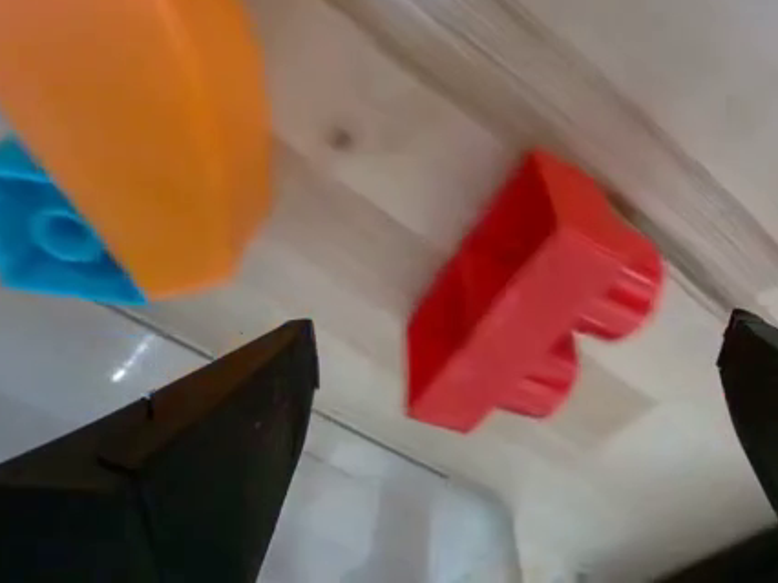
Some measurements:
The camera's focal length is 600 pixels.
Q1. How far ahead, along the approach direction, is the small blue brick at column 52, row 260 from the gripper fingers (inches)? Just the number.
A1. 1.0

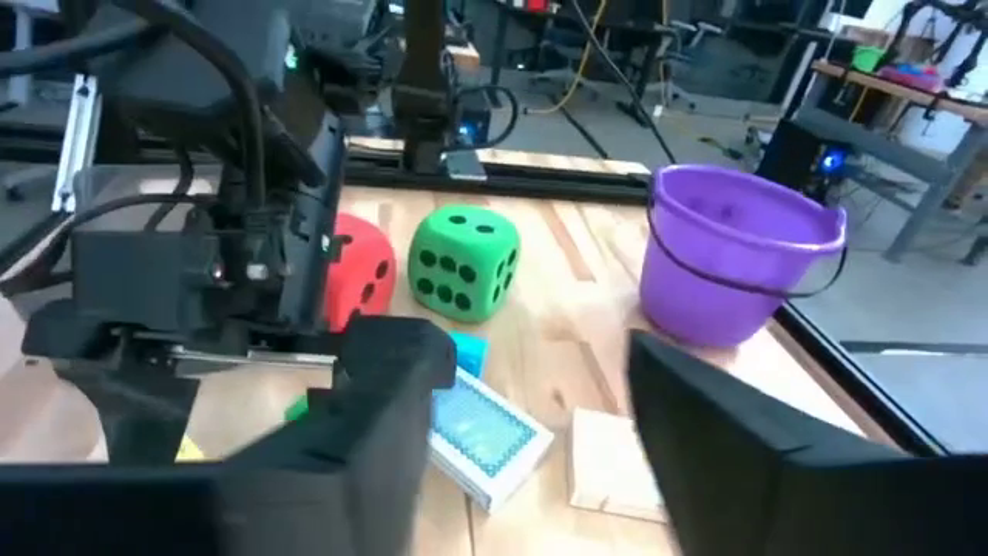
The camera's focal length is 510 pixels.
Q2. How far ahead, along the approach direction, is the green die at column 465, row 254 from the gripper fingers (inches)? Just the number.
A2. 11.8

